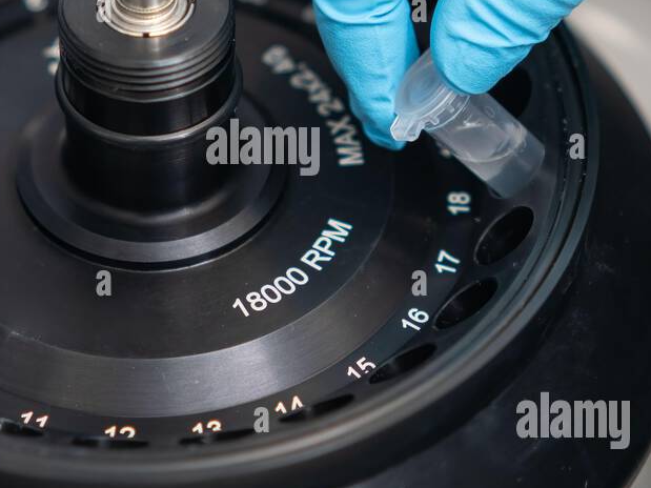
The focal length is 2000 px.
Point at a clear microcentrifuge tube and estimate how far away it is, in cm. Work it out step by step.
Pixel: (467, 127)
Edge pixels: (401, 83), (532, 175)
Apparent span = √((532 − 401)² + (175 − 83)²) = 160 px
Physical span ≈ 2.8 cm
Depth = focal length × physical span / apparent span = 2000 × 2.8 / 160 = 35.0 cm
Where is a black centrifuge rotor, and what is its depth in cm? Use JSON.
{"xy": [162, 321], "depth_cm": 33.4}
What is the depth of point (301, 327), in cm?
33.2
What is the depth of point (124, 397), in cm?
32.7
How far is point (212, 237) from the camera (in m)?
0.34
